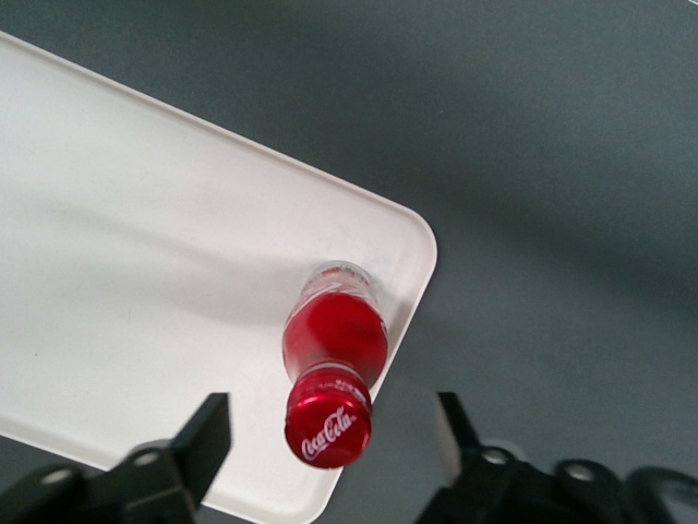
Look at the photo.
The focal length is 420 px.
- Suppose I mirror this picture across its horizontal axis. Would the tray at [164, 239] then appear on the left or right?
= left
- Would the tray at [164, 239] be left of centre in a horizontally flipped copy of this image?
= no
